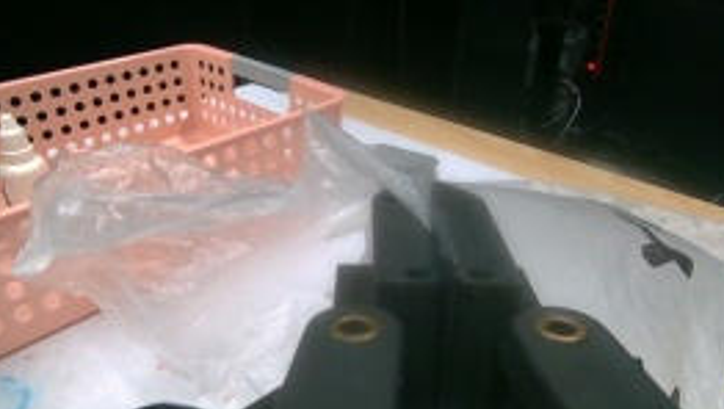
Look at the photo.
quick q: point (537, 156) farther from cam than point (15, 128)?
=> Yes.
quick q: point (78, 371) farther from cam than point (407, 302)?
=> Yes.
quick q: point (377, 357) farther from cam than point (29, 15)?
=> No.
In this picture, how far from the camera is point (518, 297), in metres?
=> 0.078m.
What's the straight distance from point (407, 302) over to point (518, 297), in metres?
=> 0.015m.
